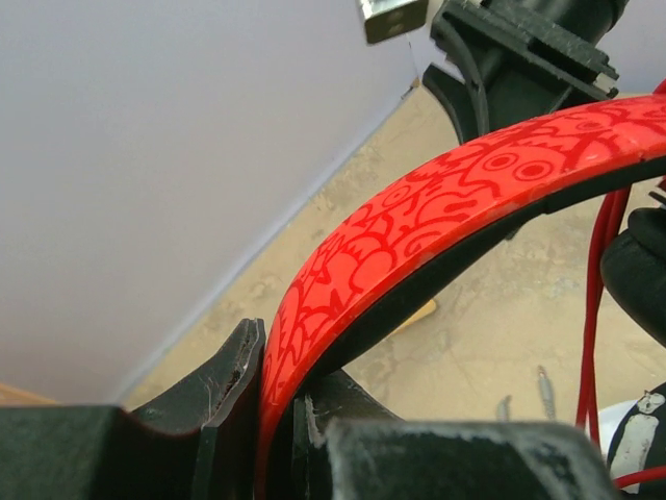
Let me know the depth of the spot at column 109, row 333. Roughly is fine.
62 cm or so.
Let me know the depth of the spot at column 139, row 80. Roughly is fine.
55 cm or so.
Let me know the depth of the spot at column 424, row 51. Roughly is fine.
87 cm or so.
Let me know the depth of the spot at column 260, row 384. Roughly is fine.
9 cm or so.
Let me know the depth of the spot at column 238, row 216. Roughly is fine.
72 cm or so.
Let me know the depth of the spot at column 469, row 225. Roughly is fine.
7 cm or so.
